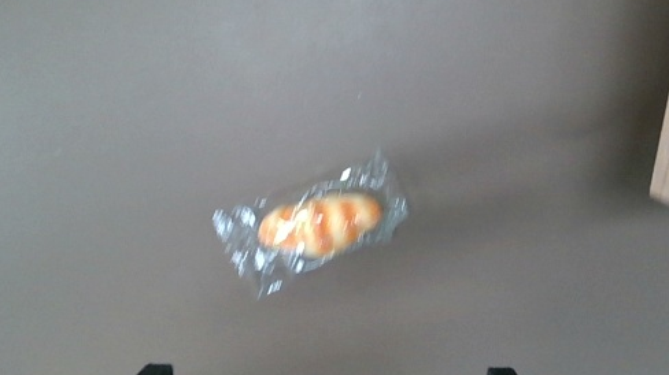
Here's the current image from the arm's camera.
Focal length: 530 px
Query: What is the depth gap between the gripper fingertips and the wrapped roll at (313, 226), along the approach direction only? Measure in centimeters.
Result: 40.5
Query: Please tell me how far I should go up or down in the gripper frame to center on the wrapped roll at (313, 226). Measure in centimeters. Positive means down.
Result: 6.8
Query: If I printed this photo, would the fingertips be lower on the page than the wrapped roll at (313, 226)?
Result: yes
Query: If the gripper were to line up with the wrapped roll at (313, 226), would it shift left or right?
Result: left
